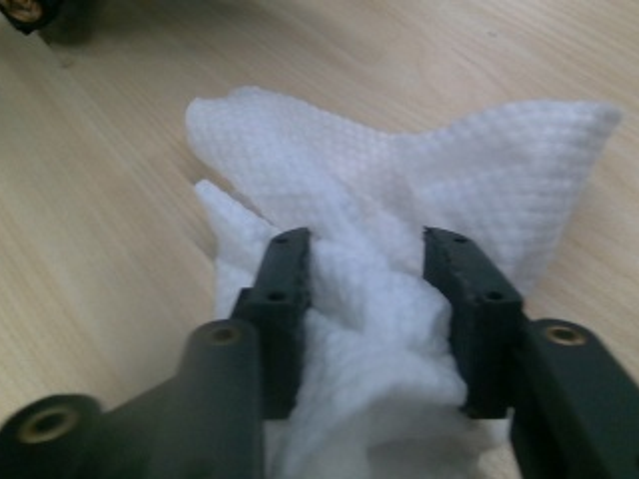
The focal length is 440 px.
I'm wondering how far point (96, 144) is from point (210, 312). I need it in cm. A rough figure will do.

8

Please tell me the depth of point (92, 196) as seen from the camera. I need it in cm. A rough figure will do.

13

Which sits closer to the camera, point (340, 294) or point (96, 144), in this frame?

point (340, 294)

Given point (600, 90) and point (226, 294), return the one closer to the camera.

point (226, 294)

